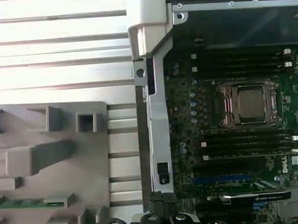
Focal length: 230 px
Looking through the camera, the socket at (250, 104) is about 0.36 m away.
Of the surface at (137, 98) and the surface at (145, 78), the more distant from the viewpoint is the surface at (137, 98).
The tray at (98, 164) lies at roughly 0.36 m from the camera.
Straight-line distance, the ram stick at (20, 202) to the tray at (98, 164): 0.13 m.
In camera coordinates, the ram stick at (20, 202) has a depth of 0.34 m.
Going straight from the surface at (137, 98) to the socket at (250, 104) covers 0.18 m.
